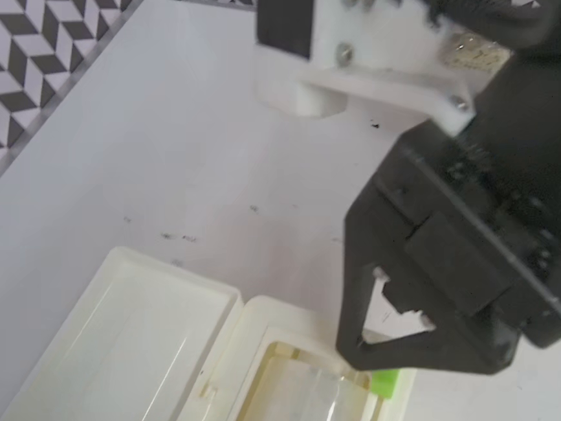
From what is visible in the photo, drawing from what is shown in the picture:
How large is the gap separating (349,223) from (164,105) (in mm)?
323

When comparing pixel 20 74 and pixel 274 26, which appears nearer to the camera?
pixel 274 26

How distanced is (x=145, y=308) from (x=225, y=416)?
99 mm

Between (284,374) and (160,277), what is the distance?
0.120 metres

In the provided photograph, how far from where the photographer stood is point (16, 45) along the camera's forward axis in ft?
1.473

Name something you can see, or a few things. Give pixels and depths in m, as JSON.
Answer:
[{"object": "open dispenser box", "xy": [160, 370], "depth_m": 0.283}]

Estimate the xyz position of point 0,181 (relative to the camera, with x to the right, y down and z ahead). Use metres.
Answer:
(-0.247, -0.023, 0.419)

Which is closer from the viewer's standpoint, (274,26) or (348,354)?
(274,26)

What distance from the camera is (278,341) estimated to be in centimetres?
27.0

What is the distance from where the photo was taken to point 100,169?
40.4cm

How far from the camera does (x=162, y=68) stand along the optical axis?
1.520 ft

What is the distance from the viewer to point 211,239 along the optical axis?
1.106ft

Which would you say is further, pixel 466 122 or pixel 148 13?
pixel 148 13

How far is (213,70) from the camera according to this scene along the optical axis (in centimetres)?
44.9

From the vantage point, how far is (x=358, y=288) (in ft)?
0.555

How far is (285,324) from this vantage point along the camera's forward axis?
275 millimetres

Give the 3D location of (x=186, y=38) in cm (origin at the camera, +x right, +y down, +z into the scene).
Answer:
(-9.6, -16.9, 48.0)

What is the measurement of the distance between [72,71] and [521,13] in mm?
489
